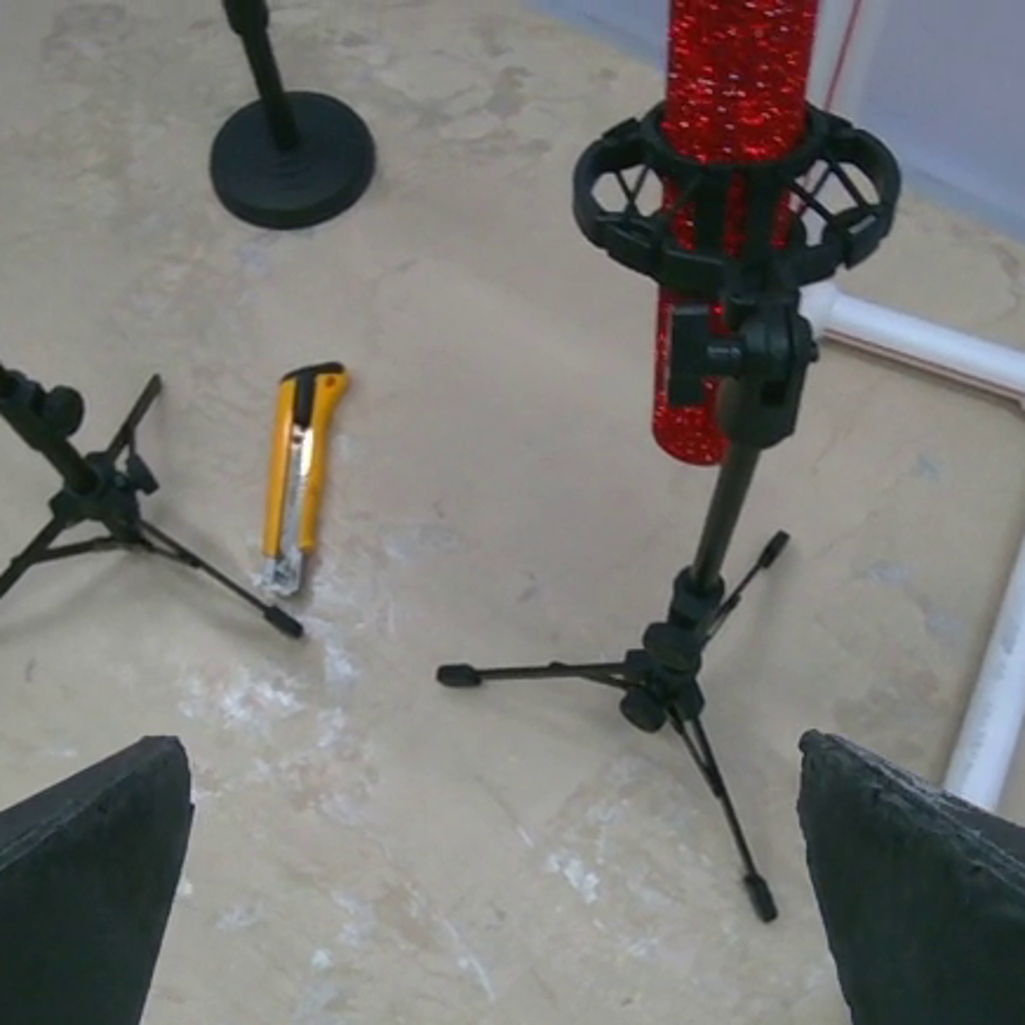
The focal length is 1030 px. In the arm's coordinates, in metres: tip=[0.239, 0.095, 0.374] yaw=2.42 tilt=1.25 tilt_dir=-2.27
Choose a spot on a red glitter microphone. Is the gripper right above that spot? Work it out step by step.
Red glitter microphone: at (718, 57)
Spot straight below the gripper: (538, 958)
Gap right in the image ≈ 0.055 m
Gap up in the image ≈ 0.193 m
Image right, in the arm's axes = (cos(yaw), sin(yaw)) = (cos(2.42), sin(2.42)) = (-0.751, 0.661)
Image up, in the arm's axes = (-sin(yaw), cos(yaw)) = (-0.661, -0.751)
Move = gap right × image right + gap up × image up = 0.055 × (-0.751, 0.661) + 0.193 × (-0.661, -0.751) = (-0.169, -0.109) m
Target = tip + move = (0.239, 0.095) + (-0.169, -0.109) = (0.070, -0.014) m
Length of the move = √((-0.169)² + (-0.109)²) = 0.201 m
Lined up (within 0.02 m)? 0.201 ≥ 0.02, so no
